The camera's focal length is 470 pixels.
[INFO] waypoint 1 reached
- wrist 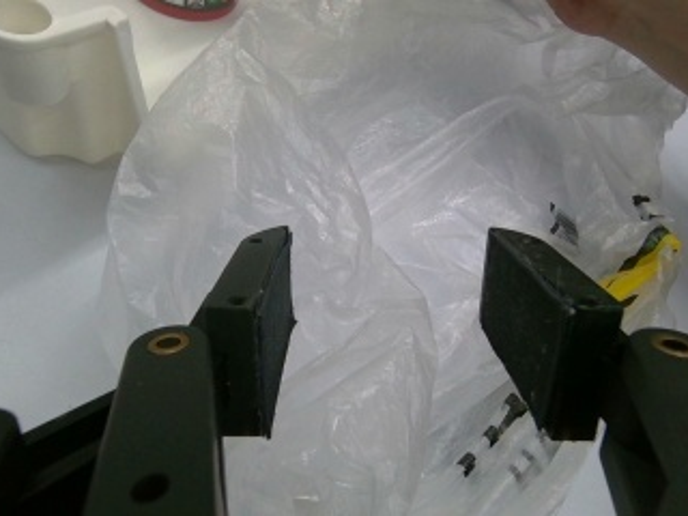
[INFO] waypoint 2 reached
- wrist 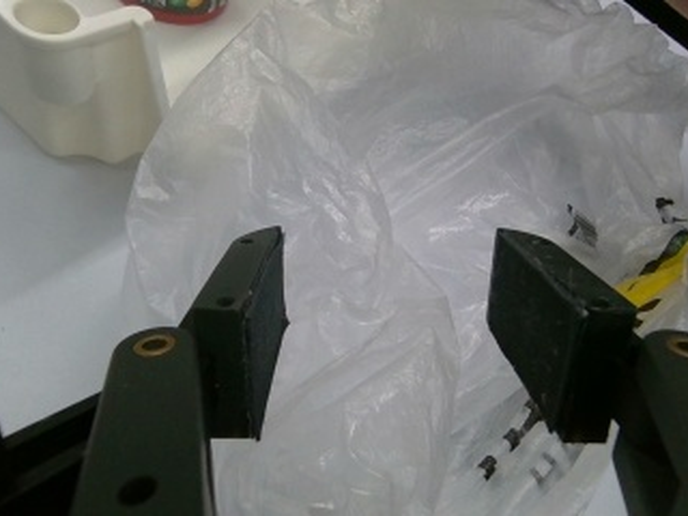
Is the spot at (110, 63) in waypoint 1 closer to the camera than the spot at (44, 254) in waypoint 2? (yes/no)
Yes

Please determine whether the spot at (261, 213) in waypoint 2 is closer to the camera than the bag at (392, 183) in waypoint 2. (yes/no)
Yes

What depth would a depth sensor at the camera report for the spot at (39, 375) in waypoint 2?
161 millimetres

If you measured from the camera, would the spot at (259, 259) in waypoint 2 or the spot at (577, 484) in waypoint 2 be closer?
The spot at (259, 259) in waypoint 2

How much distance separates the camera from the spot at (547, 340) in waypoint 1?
83 millimetres

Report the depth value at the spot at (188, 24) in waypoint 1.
259 millimetres

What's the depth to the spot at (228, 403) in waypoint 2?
77 millimetres

